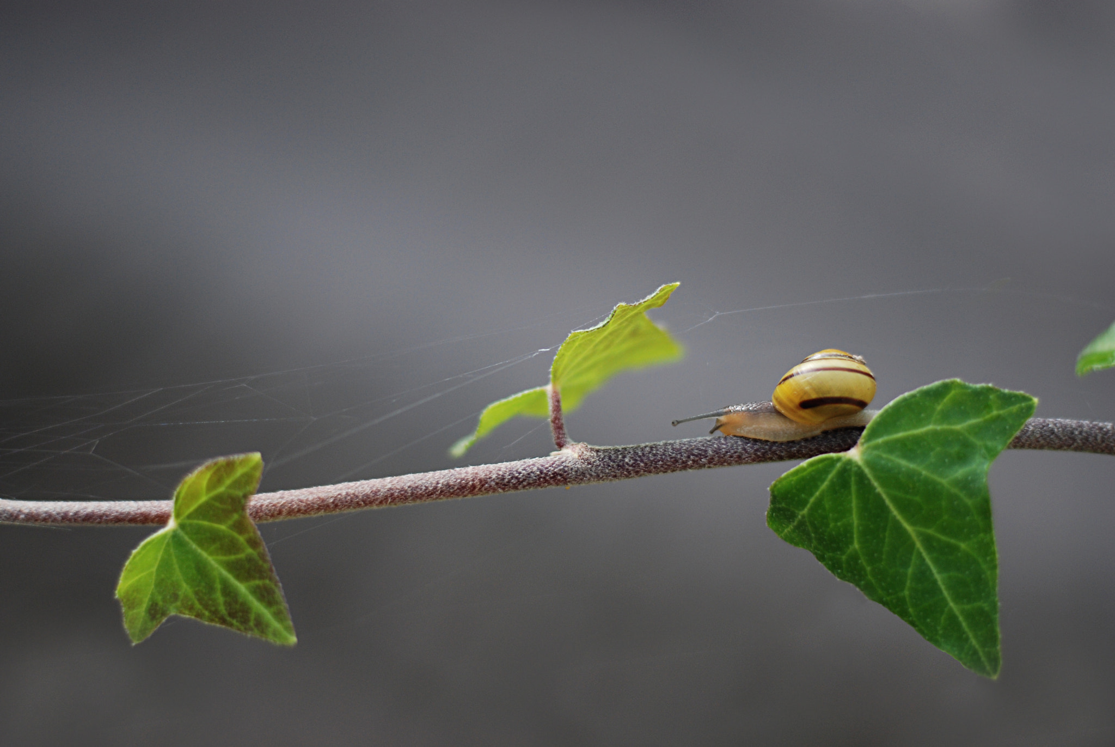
Judging from the image, the yellow-green leaf at pixel (588, 363) is about 52 mm long.
The yellow-green leaf at pixel (588, 363) sits 139 mm from the camera.
